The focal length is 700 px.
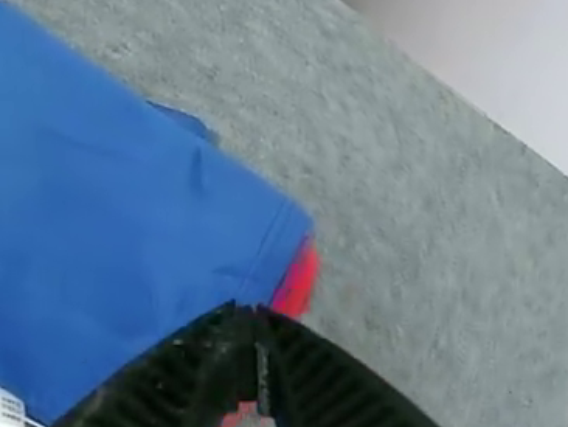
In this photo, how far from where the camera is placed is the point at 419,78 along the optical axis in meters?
0.50

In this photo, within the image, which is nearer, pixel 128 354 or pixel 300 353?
pixel 300 353

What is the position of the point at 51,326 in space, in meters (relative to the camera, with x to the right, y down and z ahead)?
(-0.095, 0.047, 0.291)

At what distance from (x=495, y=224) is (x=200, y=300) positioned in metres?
0.27

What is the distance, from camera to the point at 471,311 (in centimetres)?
47.7

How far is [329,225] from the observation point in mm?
429

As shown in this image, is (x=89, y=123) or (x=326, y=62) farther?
(x=326, y=62)

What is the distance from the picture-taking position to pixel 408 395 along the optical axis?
43.4 centimetres

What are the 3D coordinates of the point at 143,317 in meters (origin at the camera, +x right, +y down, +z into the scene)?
(-0.061, 0.045, 0.307)

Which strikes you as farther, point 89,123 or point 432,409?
point 432,409

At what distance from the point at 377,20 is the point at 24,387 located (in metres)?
0.88

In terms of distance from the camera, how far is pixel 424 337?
1.478 feet

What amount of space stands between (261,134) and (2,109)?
0.15 metres

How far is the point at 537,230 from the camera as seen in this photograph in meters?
0.53

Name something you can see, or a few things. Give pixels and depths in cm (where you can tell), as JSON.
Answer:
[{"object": "red shirt", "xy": [298, 278]}, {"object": "blue shirt", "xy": [47, 239], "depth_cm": 29.9}]

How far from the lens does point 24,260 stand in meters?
0.29

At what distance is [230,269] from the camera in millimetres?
327

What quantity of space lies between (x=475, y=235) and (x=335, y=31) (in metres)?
0.17
